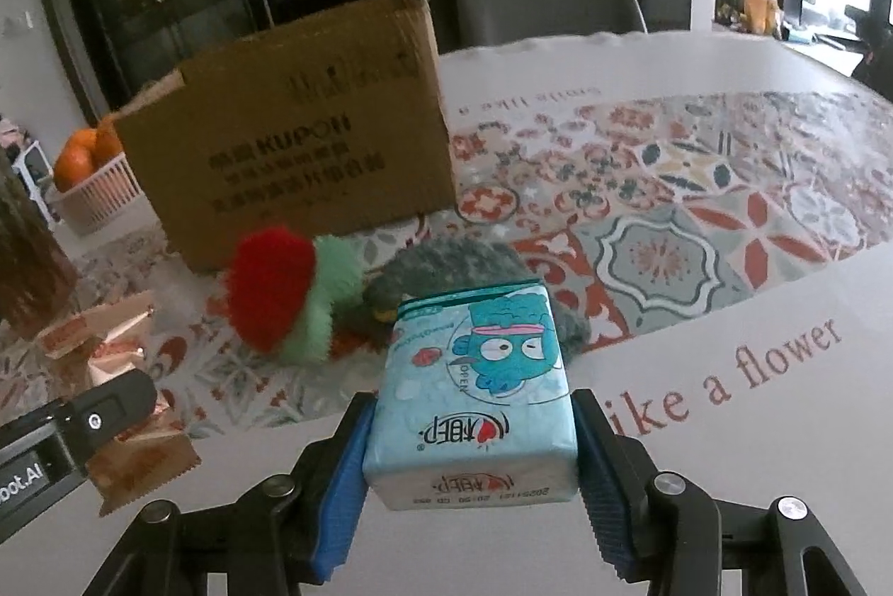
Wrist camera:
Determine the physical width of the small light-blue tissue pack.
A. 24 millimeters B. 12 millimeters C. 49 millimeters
C.
